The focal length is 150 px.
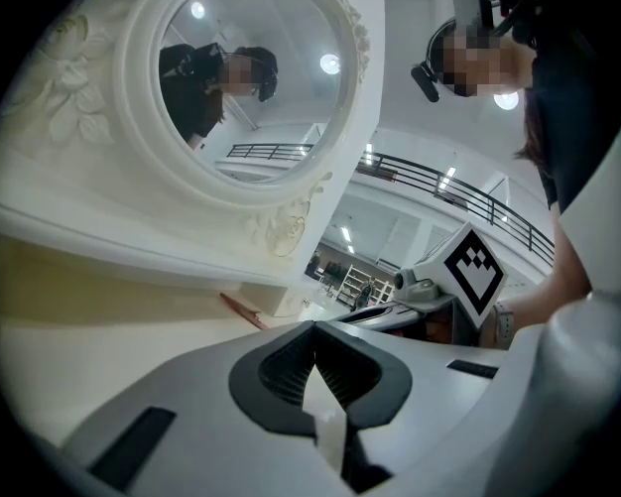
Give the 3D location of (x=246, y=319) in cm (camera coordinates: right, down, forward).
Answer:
(-11.4, 12.6, 24.0)

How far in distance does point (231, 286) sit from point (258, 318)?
0.283 ft

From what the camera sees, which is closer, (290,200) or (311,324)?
(311,324)

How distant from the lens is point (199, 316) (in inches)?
7.06

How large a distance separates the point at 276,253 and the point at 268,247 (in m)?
0.030

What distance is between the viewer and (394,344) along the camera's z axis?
65 millimetres

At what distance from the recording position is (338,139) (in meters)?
0.400

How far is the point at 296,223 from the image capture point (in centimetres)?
40.2

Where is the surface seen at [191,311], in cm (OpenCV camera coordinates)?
(-17.4, 9.2, 17.7)

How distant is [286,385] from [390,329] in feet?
0.288

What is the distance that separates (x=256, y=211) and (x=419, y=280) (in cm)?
27.8

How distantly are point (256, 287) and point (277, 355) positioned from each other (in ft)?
0.849

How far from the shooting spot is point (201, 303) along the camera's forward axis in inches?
8.24

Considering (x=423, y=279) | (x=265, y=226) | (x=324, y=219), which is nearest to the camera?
(x=423, y=279)

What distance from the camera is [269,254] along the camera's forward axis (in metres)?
0.348

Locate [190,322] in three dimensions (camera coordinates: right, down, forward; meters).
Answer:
(-0.161, 0.099, 0.158)

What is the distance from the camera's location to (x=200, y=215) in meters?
0.170

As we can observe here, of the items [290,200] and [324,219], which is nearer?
[290,200]

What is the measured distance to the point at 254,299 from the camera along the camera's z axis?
300mm

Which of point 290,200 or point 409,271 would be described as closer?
point 409,271

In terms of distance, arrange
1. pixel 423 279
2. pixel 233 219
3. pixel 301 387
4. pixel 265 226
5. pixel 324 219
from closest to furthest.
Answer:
pixel 301 387 < pixel 423 279 < pixel 233 219 < pixel 265 226 < pixel 324 219

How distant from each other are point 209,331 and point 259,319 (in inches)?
3.87

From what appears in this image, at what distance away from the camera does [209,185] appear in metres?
0.154
